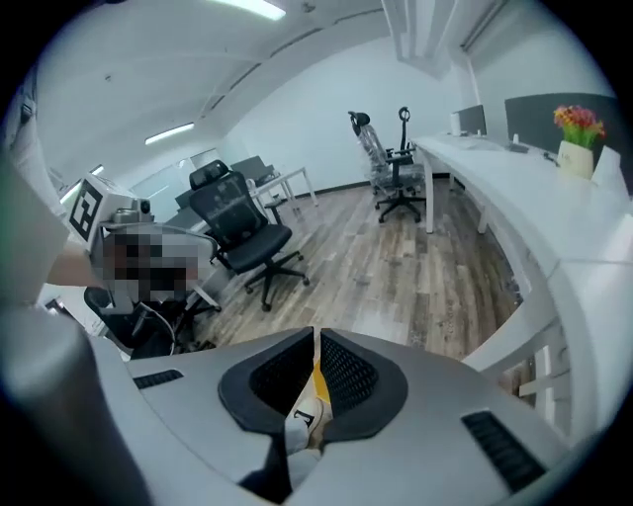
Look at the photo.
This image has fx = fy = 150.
**Question:** What's the range from the camera to point 251,368?
**Answer:** It's 0.05 metres away.

**Question:** What's the camera depth reading for point 319,167?
**Answer:** Its depth is about 2.86 metres.

**Question:** Quick one: depth of point 413,302?
**Answer:** Roughly 0.78 metres from the viewpoint.

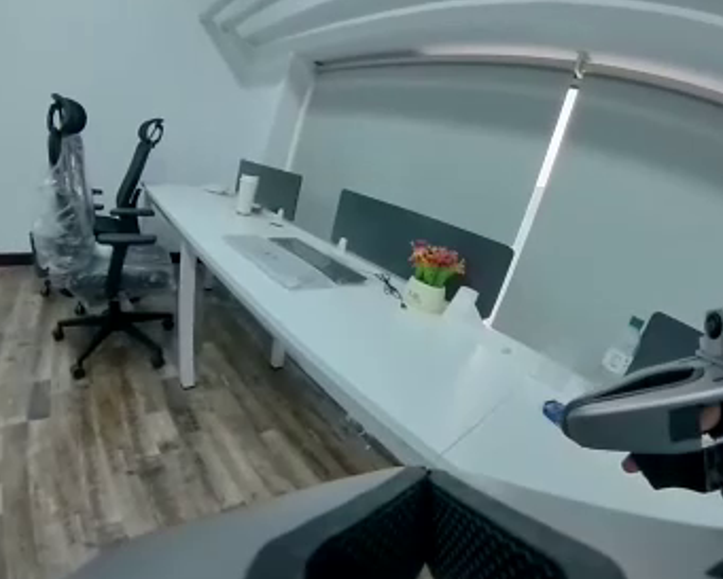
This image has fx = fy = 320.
**Question:** What's the range from the camera to point 459,58?
**Answer:** It's 1.28 metres away.

**Question:** What's the camera depth reading for point 465,198?
**Answer:** Its depth is about 1.29 metres.

**Question:** Quick one: depth of point 626,314?
**Answer:** Roughly 0.83 metres from the viewpoint.

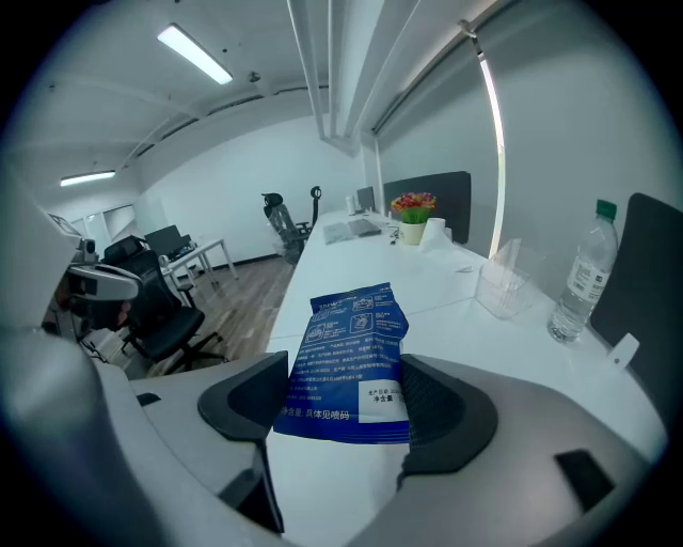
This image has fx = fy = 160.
**Question:** What's the range from the camera to point 244,232?
**Answer:** It's 2.87 metres away.

**Question:** What's the camera depth reading for point 276,187?
**Answer:** Its depth is about 2.58 metres.

**Question:** Quick one: depth of point 316,166?
**Answer:** Roughly 2.49 metres from the viewpoint.

